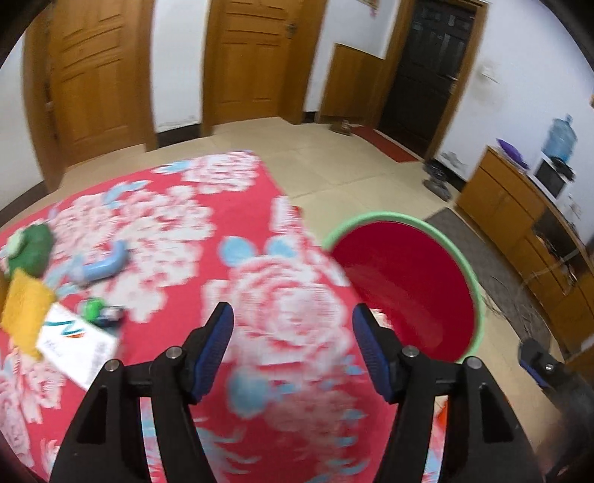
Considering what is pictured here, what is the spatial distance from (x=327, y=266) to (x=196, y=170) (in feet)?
0.74

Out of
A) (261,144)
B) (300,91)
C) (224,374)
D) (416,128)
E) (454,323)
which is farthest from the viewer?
(416,128)

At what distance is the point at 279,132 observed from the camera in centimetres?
180.9

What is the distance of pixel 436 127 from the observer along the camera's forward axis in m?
1.85

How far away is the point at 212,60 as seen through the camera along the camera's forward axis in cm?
116.6

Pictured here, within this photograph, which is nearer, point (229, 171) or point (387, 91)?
point (229, 171)

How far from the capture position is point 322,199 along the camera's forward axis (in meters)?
1.23

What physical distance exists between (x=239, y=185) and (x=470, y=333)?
0.35 m

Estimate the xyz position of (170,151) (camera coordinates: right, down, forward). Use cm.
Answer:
(-90.4, -64.9, 138.3)

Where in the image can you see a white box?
[79,350]

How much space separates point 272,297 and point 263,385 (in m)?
0.07

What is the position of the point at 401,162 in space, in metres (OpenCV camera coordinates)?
(0.958, -0.723, 1.879)

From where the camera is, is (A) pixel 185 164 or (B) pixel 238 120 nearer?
(A) pixel 185 164

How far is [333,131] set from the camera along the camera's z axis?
204.0cm

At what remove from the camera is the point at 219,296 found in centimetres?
17.9

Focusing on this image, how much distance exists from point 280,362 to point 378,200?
1.33 m

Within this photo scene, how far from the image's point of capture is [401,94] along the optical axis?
201.3 centimetres

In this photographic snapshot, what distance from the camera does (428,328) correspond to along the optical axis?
1.114 feet
